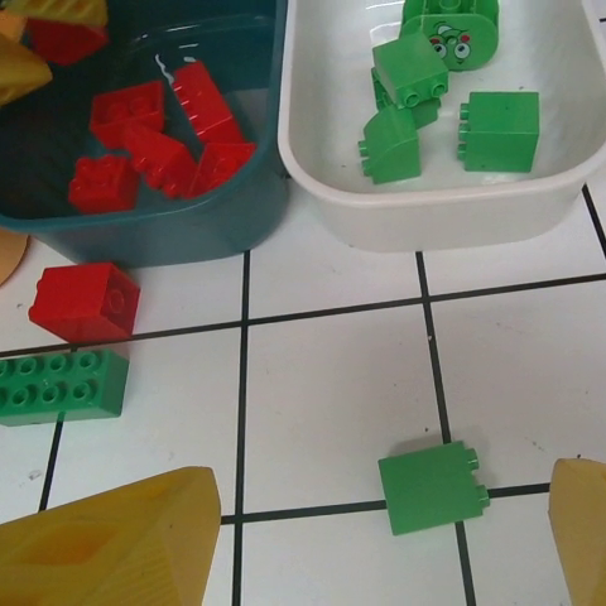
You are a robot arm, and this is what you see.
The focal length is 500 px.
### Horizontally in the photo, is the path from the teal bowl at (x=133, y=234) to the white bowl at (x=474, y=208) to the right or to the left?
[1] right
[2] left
1

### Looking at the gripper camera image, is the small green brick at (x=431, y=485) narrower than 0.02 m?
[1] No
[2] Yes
1

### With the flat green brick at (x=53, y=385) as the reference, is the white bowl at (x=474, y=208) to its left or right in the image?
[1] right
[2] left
1

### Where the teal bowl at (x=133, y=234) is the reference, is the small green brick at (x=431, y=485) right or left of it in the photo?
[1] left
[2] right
2

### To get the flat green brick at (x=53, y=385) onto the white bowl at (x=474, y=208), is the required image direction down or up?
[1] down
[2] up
2

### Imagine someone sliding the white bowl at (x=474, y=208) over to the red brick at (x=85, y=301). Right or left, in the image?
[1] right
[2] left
2

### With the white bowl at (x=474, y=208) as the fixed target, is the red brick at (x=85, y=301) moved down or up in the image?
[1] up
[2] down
1

